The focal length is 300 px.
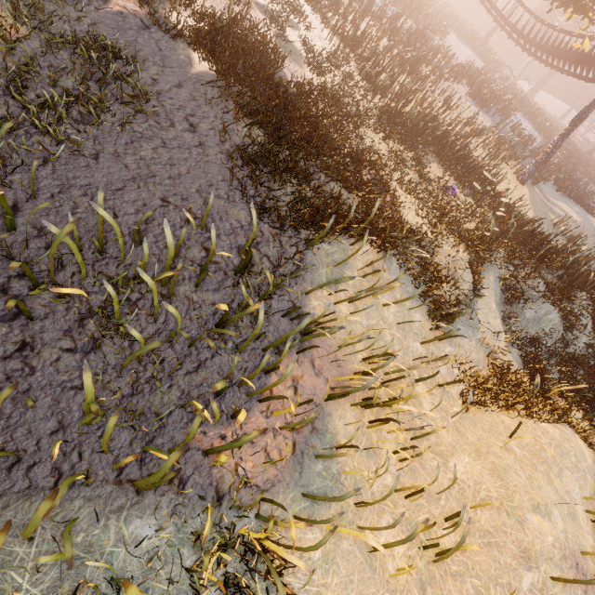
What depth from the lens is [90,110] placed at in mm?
5176

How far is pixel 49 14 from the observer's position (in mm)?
5945

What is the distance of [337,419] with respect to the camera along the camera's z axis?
17.8 ft

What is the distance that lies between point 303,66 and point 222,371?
12.2 meters

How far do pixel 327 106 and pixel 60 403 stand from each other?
11.2 metres

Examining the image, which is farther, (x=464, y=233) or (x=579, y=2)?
(x=579, y=2)

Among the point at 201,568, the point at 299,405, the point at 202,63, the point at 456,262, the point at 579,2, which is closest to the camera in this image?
the point at 201,568

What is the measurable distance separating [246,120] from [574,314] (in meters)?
13.9

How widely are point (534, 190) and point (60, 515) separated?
29857mm

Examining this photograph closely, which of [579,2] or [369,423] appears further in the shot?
[579,2]

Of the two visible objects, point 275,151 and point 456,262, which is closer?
point 275,151

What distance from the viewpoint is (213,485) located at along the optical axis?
11.6 feet

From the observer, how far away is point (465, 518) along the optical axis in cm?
556

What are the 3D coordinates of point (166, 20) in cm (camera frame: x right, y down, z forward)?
(-343, -726, 780)

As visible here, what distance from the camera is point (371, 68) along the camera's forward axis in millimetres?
13430

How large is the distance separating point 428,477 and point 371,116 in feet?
42.6

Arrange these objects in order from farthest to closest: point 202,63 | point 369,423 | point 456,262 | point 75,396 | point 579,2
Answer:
point 579,2 → point 456,262 → point 202,63 → point 369,423 → point 75,396

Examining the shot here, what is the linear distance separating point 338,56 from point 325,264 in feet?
40.7

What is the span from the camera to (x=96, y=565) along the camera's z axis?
2.52m

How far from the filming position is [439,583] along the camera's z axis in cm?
467

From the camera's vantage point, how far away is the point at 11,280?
138 inches

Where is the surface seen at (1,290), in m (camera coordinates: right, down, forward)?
(-3.41, -0.08, 3.42)

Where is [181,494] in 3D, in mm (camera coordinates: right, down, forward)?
(-1291, 2193, 3318)
